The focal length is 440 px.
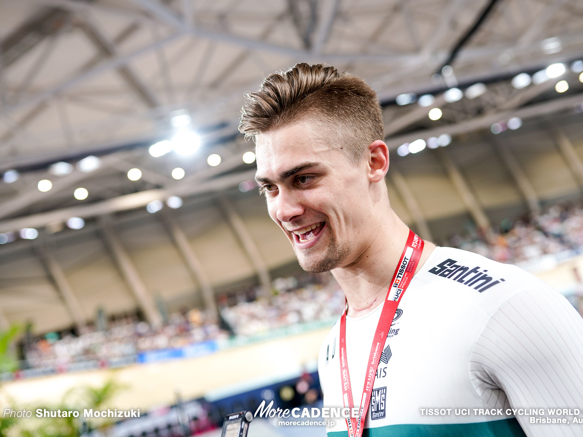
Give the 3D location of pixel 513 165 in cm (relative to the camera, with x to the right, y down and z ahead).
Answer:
(1254, -301, 2440)

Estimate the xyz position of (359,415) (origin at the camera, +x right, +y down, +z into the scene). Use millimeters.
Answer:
(187, 539, 1198)

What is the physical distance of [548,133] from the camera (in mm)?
24959

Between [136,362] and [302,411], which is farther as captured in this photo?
[136,362]

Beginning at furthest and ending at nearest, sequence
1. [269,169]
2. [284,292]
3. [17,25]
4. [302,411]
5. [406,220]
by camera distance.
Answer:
1. [406,220]
2. [284,292]
3. [17,25]
4. [302,411]
5. [269,169]

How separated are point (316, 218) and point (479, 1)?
1554 centimetres

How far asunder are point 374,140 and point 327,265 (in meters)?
0.38

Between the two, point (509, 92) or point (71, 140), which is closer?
point (71, 140)

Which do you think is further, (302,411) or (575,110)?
(575,110)

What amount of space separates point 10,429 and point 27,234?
1834 centimetres

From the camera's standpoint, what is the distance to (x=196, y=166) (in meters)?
19.7

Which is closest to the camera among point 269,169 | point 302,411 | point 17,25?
point 269,169

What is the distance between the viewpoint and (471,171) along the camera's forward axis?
24.8m

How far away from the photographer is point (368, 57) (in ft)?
33.2

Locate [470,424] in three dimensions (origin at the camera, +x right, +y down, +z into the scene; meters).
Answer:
(0.40, 0.46, 0.97)

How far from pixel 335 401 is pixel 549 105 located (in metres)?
26.3

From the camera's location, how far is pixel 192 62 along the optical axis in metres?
12.4

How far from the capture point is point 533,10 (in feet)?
51.5

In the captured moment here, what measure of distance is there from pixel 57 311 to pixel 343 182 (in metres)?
23.3

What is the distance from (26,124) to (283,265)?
13416mm

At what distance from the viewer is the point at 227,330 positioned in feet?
46.7

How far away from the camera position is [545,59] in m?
15.6

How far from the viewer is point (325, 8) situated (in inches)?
312
